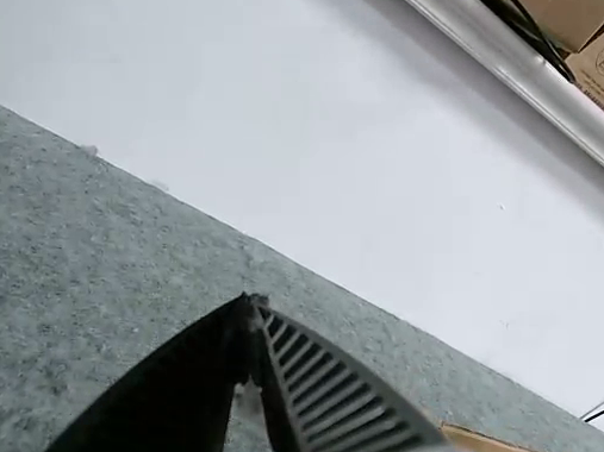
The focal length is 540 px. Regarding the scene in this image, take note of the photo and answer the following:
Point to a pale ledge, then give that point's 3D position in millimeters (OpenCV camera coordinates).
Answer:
(496,54), at (148, -131, 419)

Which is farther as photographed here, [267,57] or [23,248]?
[267,57]

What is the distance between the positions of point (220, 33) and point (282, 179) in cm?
12.9

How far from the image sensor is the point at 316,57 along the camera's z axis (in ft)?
1.371

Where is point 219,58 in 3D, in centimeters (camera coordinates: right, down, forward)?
(-6.2, -12.7, 40.8)

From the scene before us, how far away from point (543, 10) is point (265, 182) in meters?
0.254

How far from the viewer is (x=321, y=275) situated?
20.51 inches

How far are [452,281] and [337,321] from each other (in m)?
0.147

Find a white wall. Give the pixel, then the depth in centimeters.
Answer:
(293, 104), 43.3 centimeters

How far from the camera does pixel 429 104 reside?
17.70 inches

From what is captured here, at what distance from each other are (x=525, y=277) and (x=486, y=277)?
4.2 cm

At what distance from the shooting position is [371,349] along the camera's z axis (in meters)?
0.469

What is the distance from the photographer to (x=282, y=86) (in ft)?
1.395

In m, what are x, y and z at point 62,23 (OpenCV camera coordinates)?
(-0.170, -0.144, 0.380)

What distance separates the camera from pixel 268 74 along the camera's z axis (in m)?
0.419

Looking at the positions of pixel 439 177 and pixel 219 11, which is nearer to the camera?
pixel 219 11

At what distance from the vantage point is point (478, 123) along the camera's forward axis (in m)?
0.464

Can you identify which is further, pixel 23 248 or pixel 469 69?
pixel 469 69

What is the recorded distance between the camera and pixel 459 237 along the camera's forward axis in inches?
20.57
